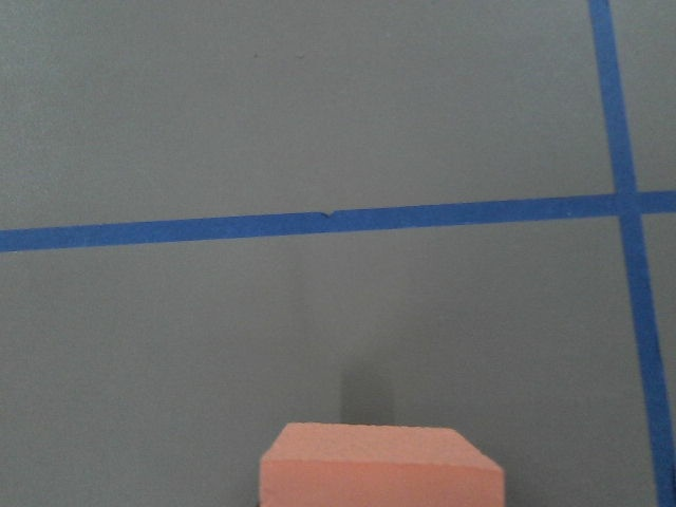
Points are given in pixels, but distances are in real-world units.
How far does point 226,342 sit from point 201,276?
0.03 m

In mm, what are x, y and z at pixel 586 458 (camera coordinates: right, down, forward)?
(104, 85, 205)

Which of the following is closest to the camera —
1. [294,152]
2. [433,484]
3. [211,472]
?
[433,484]

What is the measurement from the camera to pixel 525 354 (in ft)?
0.69

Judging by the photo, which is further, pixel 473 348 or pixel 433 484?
pixel 473 348

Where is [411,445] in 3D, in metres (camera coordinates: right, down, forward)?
(0.021, 0.054, 0.139)

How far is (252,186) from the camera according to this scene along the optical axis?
226mm

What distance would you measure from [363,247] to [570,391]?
108 millimetres

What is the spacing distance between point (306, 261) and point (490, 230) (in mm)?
84

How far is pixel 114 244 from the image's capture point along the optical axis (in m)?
0.22

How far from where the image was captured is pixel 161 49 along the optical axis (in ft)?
0.78

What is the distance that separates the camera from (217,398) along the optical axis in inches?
8.35

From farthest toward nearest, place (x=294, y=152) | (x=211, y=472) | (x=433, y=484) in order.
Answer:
(x=294, y=152)
(x=211, y=472)
(x=433, y=484)

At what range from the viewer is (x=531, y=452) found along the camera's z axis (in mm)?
205

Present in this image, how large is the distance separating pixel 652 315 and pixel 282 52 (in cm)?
20.6

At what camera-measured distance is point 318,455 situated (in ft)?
0.42

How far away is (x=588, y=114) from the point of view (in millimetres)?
227

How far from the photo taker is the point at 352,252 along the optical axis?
0.22m

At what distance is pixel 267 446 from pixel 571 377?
133 millimetres

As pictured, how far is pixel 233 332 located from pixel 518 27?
196 mm

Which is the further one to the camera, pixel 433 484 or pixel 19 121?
pixel 19 121

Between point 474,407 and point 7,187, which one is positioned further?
point 7,187

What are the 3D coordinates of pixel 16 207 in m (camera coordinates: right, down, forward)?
(-0.149, -0.022, 0.227)
